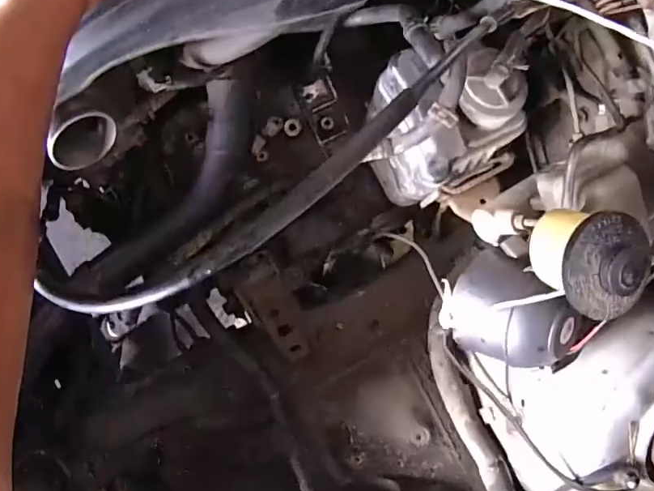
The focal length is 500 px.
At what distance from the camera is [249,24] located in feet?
1.082

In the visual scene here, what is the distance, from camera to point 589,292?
21.8 centimetres

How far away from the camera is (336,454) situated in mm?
482

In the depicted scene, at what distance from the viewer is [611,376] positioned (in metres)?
0.309

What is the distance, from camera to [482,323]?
0.326 m
